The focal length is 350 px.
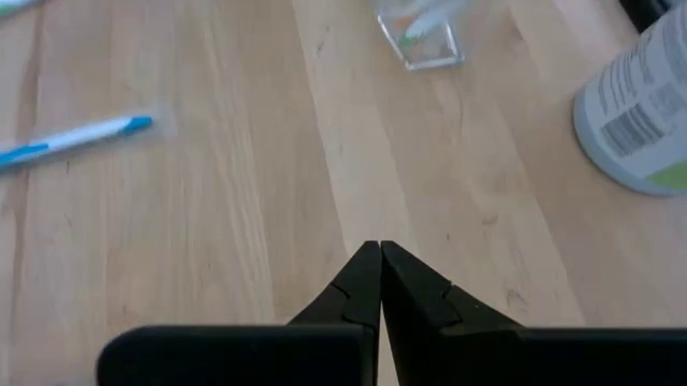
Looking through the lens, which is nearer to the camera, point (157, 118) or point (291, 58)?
point (157, 118)

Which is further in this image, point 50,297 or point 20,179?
point 20,179

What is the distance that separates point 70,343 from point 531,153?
31.5cm

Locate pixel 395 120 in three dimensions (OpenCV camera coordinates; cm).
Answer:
(3.7, -5.5, 25.3)

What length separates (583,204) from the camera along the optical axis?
0.794 ft

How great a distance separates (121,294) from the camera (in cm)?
19.7

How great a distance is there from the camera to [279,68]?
0.854 feet

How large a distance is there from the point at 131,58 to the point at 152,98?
4.0 centimetres

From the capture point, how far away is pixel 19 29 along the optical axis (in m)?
0.252

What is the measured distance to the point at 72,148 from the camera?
0.735ft

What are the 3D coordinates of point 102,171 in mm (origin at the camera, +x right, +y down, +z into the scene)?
(-156, -16, 221)

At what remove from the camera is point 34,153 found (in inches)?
8.36

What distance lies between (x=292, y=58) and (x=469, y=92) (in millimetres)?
139

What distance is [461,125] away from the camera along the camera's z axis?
25.6 cm

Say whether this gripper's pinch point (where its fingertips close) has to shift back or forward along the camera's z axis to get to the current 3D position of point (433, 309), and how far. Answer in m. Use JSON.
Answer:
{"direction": "back", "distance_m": 0.046}

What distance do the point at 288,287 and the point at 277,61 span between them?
0.168 meters

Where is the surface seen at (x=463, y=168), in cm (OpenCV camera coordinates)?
(8.3, -1.9, 24.4)

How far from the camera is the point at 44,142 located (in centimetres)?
21.5

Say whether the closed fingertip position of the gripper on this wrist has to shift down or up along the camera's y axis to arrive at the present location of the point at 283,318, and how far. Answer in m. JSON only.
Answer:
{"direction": "down", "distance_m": 0.053}

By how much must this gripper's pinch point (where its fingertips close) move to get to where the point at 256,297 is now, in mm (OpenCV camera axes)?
(-63, 41, 93)

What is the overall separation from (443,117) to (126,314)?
0.242 metres

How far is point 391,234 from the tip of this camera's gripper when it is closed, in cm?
11.5

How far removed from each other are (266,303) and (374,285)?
0.145 metres

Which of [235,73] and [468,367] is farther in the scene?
[235,73]

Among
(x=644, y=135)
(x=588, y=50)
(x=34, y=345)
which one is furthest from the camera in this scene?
(x=588, y=50)

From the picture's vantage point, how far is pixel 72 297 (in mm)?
194

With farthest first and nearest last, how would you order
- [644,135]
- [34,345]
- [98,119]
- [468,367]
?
[98,119] → [644,135] → [34,345] → [468,367]
